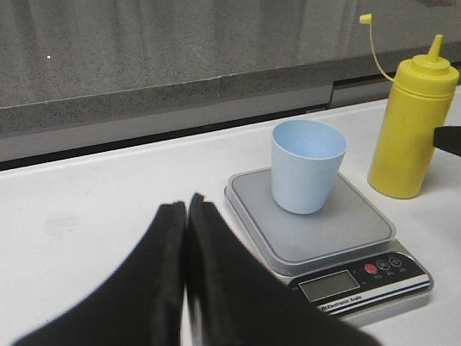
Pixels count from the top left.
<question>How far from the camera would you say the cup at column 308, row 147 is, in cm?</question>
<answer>I'd estimate 46.7 cm.</answer>
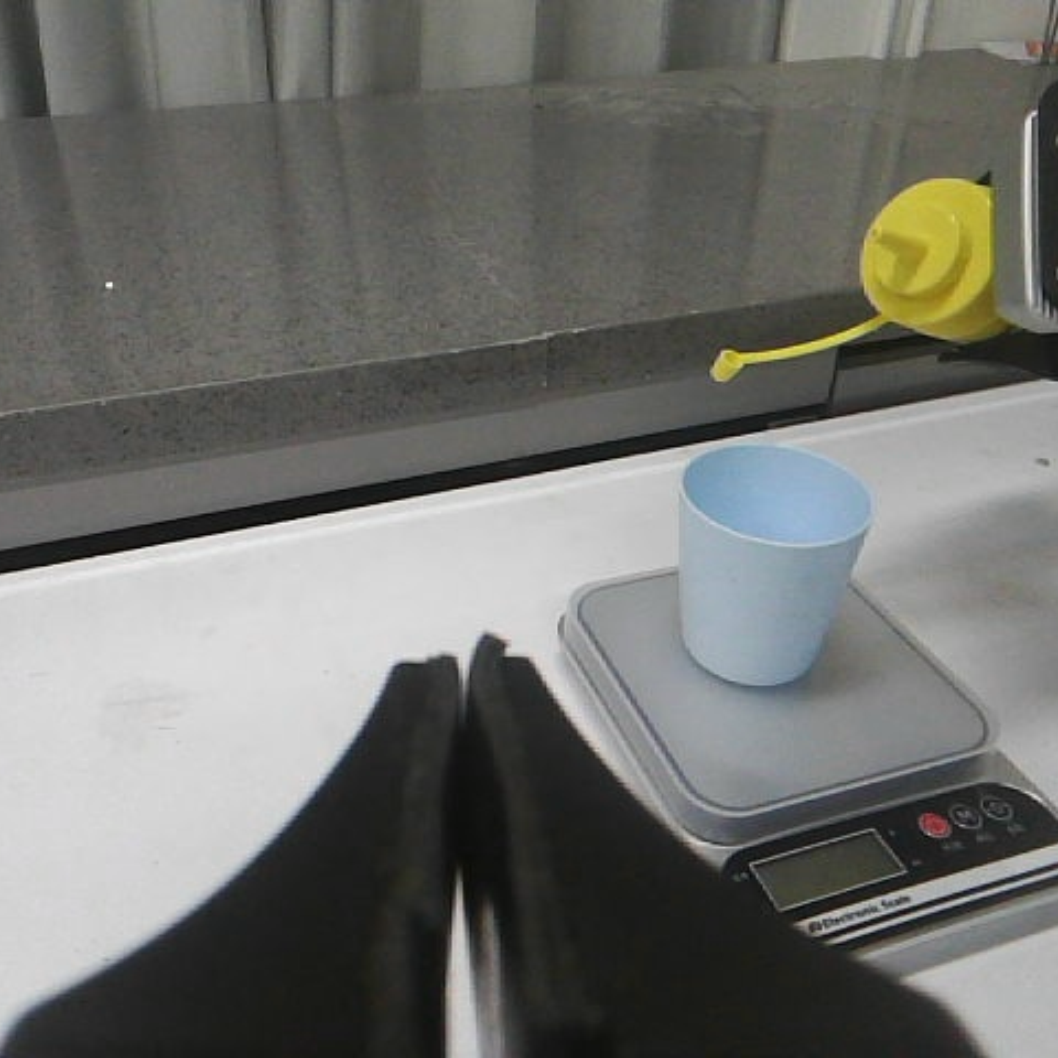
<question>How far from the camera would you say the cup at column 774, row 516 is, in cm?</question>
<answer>I'd estimate 46.6 cm.</answer>
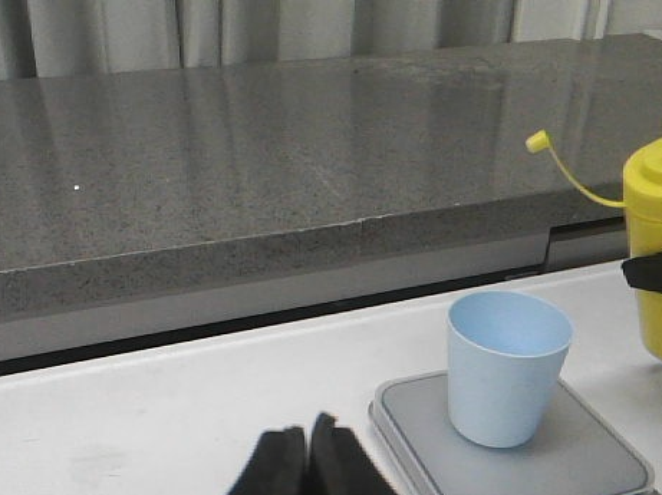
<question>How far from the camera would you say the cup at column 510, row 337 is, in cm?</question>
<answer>I'd estimate 46.7 cm.</answer>
